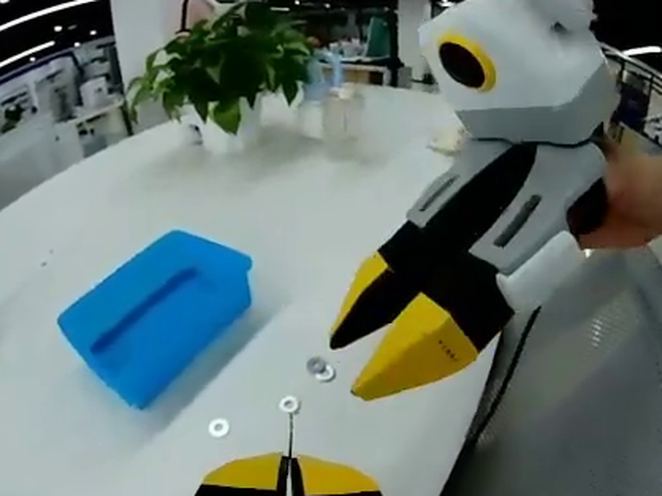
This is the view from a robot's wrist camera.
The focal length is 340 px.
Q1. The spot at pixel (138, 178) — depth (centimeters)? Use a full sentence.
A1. Measured from the camera, the spot at pixel (138, 178) is 63.0 centimetres away.

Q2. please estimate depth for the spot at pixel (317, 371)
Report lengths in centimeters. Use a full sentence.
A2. The scene depth at the spot at pixel (317, 371) is 26.5 centimetres.

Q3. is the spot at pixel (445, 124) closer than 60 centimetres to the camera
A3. No

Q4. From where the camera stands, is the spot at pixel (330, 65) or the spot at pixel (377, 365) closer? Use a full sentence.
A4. Comparing how far the spot at pixel (330, 65) and the spot at pixel (377, 365) are from the camera, the nearer is the spot at pixel (377, 365).

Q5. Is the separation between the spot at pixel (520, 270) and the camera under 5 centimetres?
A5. No

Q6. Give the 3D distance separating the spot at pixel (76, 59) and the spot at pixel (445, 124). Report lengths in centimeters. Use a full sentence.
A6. The straight-line distance between the spot at pixel (76, 59) and the spot at pixel (445, 124) is 542.2 centimetres.

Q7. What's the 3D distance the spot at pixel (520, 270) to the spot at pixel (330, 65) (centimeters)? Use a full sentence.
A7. Measured point to point, the spot at pixel (520, 270) and the spot at pixel (330, 65) are 70.6 centimetres apart.

